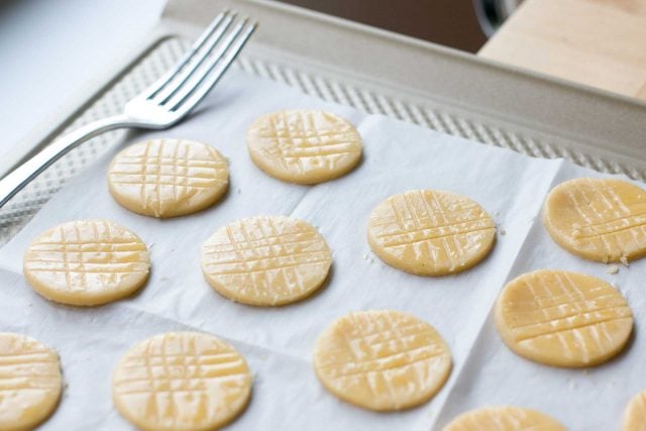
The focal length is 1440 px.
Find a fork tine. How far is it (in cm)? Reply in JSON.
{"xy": [213, 70], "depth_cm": 66.6}
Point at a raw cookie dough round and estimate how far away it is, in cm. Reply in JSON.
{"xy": [382, 359], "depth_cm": 53.2}
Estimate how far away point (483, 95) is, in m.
0.648
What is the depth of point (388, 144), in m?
0.629
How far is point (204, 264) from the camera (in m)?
0.569
